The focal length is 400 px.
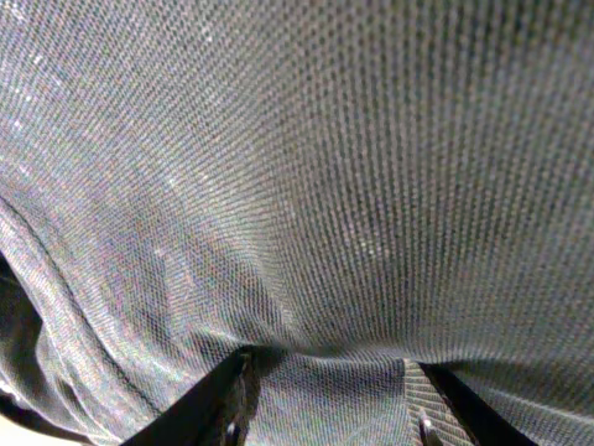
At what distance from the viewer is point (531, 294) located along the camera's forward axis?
6.4 centimetres

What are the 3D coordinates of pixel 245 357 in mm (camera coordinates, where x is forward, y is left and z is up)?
(91, 11, -30)

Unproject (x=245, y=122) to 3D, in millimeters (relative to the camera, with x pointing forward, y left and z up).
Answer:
(68, 8, 17)

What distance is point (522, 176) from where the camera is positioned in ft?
0.18

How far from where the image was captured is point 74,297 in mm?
125

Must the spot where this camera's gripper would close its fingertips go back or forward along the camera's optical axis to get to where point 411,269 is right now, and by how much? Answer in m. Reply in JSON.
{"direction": "back", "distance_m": 0.024}

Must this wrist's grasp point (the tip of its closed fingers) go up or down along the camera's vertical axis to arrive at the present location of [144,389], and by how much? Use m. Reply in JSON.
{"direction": "down", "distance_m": 0.019}

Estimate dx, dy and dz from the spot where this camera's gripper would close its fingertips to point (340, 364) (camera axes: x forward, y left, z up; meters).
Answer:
(0.001, -0.002, 0.001)

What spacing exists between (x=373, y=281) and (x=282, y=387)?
4.9cm

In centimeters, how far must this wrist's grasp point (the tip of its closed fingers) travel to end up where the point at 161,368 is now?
5.4

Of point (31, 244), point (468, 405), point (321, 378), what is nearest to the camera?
point (468, 405)

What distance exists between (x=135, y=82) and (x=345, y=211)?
45 millimetres

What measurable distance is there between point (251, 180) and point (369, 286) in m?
0.03

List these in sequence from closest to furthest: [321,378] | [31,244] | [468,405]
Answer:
[468,405], [321,378], [31,244]

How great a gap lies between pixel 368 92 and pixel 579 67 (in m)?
0.03

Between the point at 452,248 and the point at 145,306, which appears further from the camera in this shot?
the point at 145,306

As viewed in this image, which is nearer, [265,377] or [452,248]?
[452,248]

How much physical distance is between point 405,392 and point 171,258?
65 mm

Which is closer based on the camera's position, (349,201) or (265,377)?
(349,201)

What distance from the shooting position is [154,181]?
8.7cm

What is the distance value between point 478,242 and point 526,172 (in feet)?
0.05

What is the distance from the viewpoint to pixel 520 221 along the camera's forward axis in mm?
58

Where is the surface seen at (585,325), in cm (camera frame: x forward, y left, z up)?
(6.2, -4.8, -1.7)

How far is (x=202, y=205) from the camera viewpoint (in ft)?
0.28

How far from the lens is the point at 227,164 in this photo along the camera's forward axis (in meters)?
0.07

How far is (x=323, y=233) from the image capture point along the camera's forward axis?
0.236 ft

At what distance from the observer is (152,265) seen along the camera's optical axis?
0.10 m
